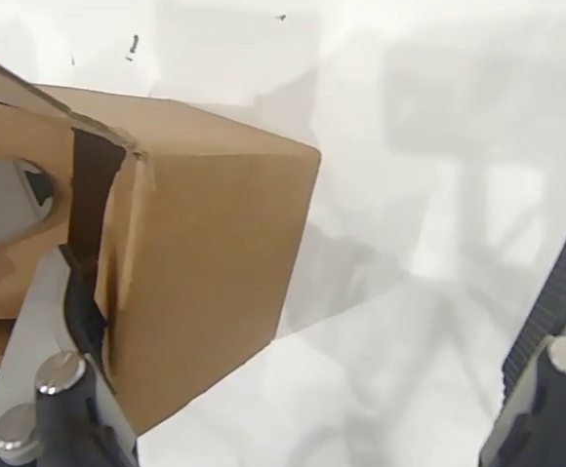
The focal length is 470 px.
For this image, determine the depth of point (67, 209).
Depth: 0.139 m.
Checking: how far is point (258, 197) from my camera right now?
Close to 0.133 m.
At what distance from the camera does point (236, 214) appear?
About 0.128 m.
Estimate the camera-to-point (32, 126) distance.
I'd say 0.132 m.
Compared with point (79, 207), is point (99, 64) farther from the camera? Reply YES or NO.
YES
